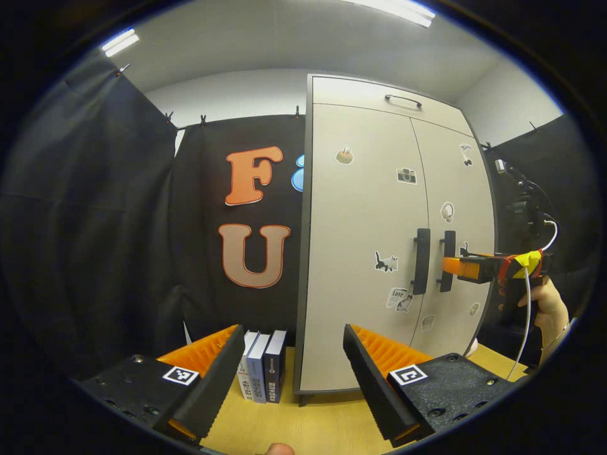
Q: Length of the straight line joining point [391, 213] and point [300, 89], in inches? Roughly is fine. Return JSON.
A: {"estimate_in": 55}
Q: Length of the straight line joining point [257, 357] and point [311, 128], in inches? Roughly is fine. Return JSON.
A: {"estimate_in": 25}
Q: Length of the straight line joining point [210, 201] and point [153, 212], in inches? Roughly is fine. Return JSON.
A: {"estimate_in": 12}
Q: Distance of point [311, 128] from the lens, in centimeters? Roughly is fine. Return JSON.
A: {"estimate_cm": 41}
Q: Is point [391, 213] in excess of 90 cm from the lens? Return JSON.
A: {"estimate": false}
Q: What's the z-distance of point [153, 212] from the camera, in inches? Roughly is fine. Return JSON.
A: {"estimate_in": 30}
